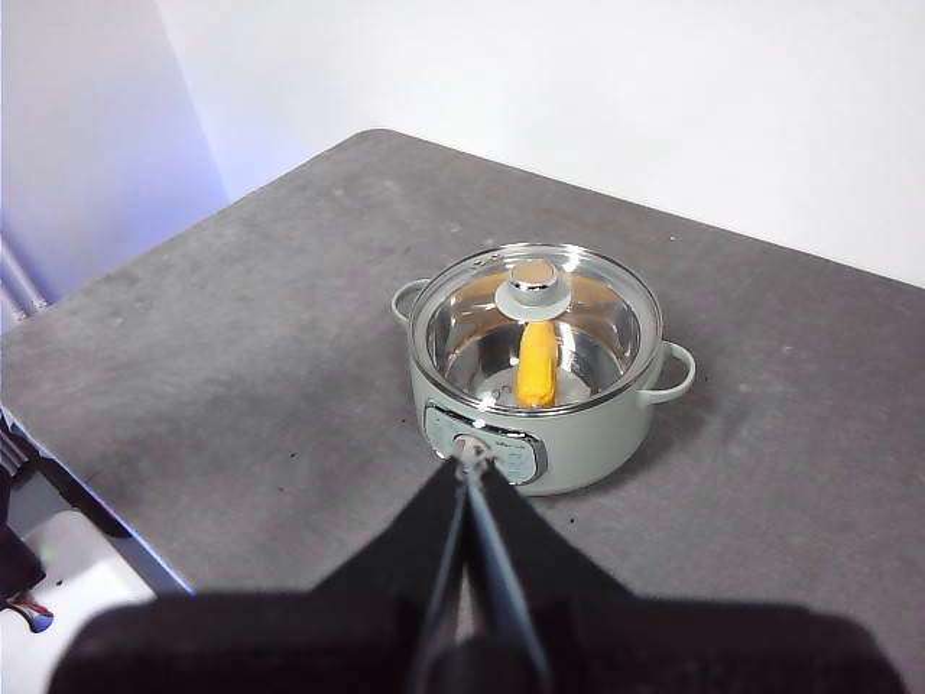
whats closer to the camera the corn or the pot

the pot

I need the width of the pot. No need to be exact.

24cm

